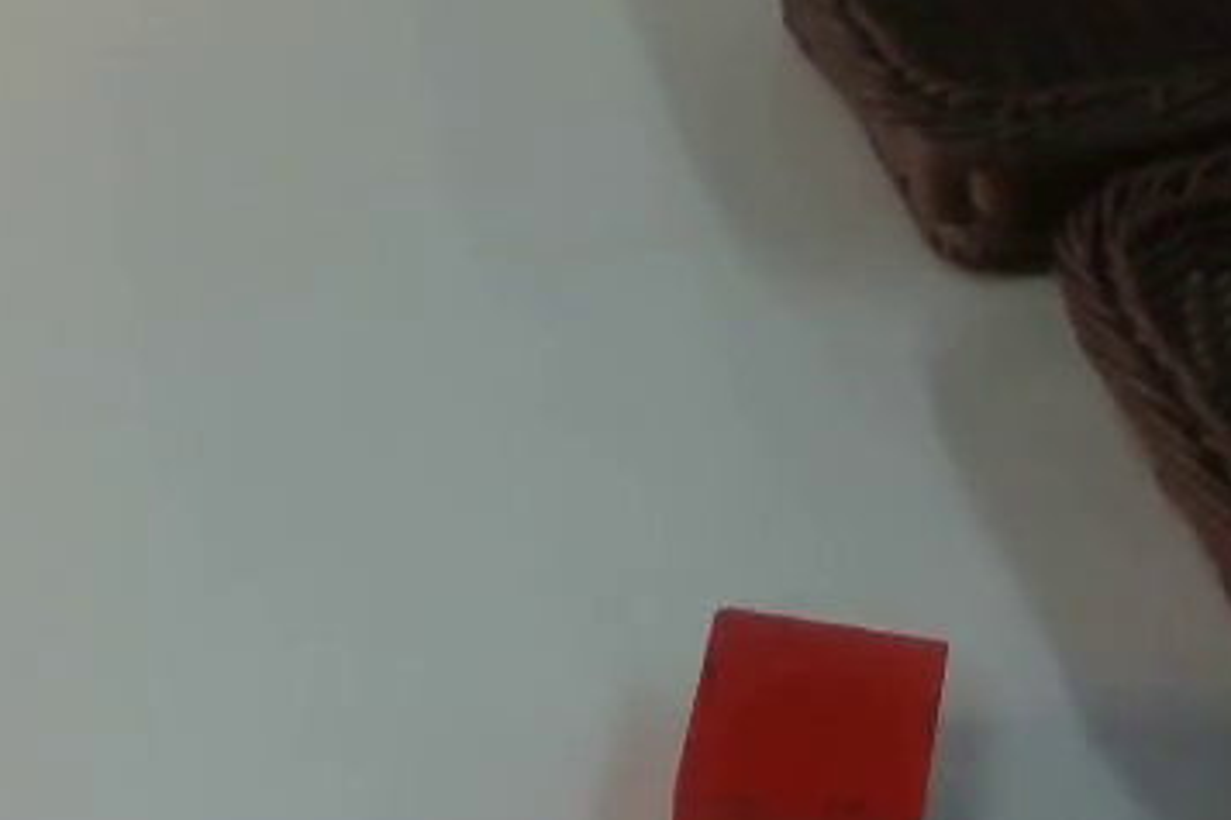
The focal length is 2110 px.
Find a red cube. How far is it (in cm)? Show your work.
Pixel: (808, 780)
Edge pixels: (681, 758), (926, 798)
Apparent size = √((926 - 681)² + (798 - 758)²) = 248 px
Actual size ≈ 4.9 cm
Distance = focal length · actual size / apparent size = 2110 · 4.9 / 248 = 41.7 cm
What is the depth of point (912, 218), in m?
0.594
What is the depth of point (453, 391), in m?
0.559
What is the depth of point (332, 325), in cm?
57.6
